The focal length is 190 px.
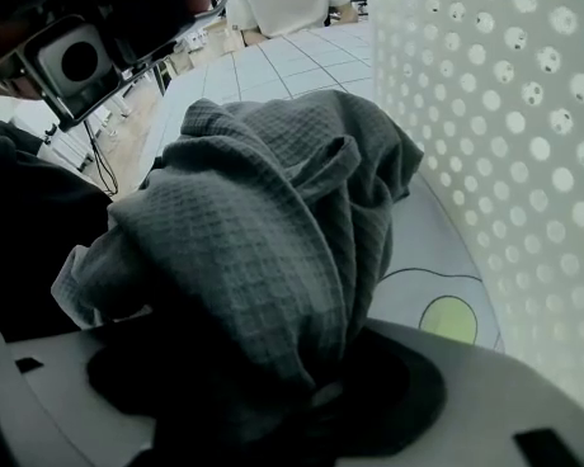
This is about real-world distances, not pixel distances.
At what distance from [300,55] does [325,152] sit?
35.7 centimetres

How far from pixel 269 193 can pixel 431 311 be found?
0.136 m

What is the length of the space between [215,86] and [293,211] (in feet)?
1.235

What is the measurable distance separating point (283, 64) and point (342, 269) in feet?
1.266

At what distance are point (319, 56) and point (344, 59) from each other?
52mm

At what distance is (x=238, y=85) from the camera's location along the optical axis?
276 millimetres

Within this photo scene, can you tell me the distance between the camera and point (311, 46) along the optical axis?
0.993ft

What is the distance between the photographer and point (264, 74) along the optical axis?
0.906ft

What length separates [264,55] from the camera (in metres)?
0.321

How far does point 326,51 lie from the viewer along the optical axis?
28.1cm

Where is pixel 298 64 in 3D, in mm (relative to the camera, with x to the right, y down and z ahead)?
(23, -305, 272)

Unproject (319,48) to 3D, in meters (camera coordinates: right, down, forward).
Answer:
(0.070, -0.373, 0.291)

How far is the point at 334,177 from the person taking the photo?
0.100 metres

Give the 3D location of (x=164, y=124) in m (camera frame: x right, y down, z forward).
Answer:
(-0.236, -0.206, 0.275)

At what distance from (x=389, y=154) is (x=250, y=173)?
0.339 feet

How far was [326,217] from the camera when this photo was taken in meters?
0.101

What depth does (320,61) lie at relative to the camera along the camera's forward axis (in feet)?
0.866

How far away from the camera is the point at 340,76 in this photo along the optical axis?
23.2 centimetres
